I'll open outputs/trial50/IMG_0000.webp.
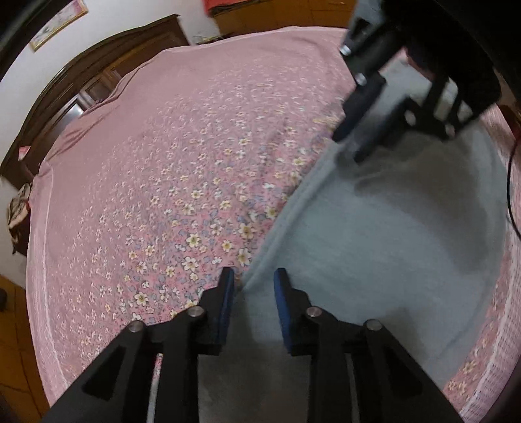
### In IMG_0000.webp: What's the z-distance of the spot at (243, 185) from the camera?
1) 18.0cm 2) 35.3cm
1

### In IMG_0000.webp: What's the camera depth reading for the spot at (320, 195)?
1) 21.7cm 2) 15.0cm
2

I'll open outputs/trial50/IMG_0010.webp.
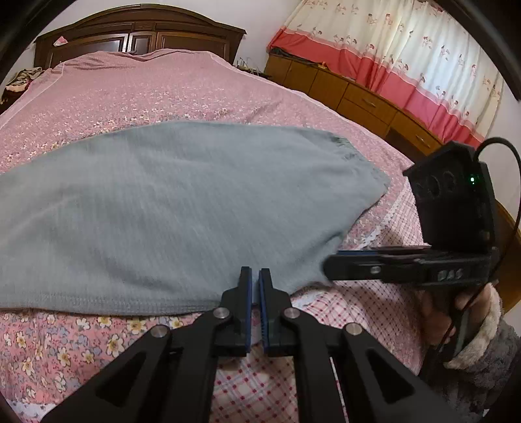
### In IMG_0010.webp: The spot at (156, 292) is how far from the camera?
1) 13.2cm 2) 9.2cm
2

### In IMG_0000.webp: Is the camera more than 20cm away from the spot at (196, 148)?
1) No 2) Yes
2

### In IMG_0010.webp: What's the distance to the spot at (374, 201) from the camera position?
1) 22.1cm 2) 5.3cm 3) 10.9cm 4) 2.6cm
1

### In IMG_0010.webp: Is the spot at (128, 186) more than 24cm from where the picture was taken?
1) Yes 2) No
2

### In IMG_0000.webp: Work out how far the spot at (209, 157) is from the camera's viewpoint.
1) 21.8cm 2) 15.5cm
1

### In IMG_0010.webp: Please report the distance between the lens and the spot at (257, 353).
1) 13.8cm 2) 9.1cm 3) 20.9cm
2

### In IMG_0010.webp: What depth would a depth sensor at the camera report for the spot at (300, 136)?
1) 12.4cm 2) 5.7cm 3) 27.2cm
3

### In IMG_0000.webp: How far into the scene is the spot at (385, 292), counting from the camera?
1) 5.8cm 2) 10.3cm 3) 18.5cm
2

